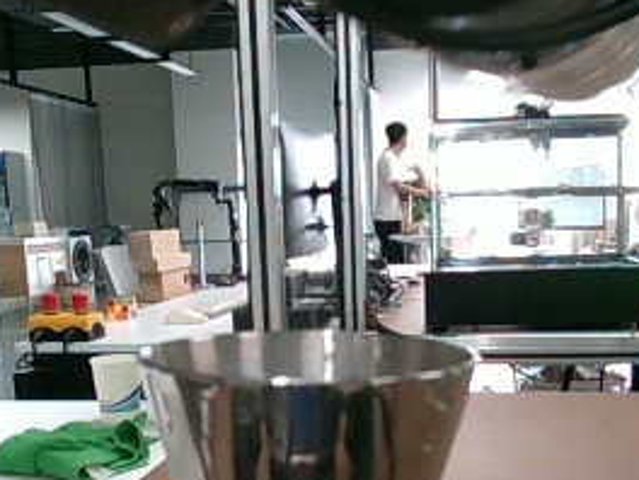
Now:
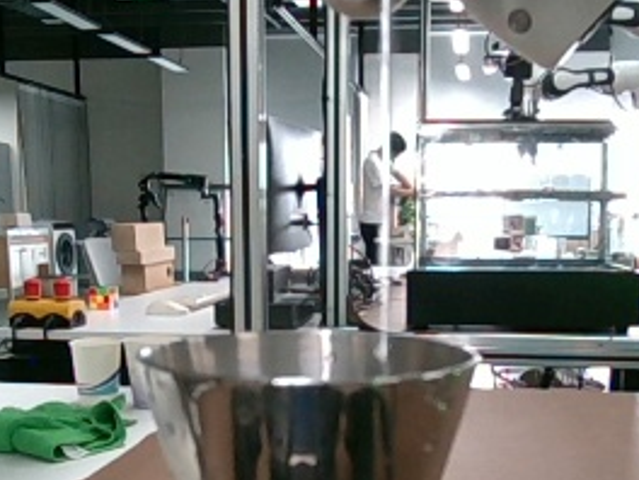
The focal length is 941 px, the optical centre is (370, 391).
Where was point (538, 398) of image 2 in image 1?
[561, 401]
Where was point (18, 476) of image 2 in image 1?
out of view
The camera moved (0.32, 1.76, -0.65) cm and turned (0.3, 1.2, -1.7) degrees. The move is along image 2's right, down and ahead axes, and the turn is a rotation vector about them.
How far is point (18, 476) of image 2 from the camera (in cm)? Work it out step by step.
In image 1: out of view, so can't triangulate
Depth ≈ 90.9 cm
